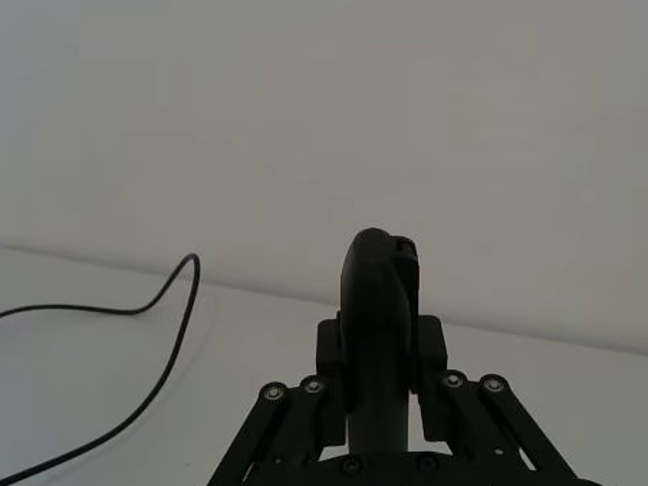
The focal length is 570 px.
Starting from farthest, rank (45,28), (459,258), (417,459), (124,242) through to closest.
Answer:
(124,242)
(45,28)
(459,258)
(417,459)

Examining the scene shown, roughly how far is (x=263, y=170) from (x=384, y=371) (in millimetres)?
361

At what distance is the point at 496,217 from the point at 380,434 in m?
0.300

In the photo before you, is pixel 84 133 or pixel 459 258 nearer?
pixel 459 258

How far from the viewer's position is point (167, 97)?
0.501 metres

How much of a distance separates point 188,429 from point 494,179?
28.0cm

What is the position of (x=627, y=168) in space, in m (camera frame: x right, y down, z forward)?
(0.208, -0.051, 0.372)

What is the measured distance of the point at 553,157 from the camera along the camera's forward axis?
38.8 centimetres

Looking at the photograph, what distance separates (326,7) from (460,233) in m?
0.200

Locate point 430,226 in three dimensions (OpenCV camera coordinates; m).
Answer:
(0.087, -0.014, 0.455)

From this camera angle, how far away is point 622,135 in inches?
14.29

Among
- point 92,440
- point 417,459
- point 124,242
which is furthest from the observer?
point 124,242

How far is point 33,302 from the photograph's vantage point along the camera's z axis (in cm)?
55.8

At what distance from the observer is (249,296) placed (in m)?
0.529

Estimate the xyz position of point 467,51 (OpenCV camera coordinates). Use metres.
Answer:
(0.099, -0.132, 0.377)

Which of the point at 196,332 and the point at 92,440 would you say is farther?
the point at 196,332

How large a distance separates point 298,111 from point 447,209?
14.3cm

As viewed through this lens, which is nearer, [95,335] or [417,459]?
[417,459]

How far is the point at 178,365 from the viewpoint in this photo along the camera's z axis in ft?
1.491

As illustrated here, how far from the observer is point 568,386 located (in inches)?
14.96

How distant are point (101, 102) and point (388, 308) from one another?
46.8 cm

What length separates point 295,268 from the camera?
534mm

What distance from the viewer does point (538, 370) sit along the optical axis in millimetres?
397
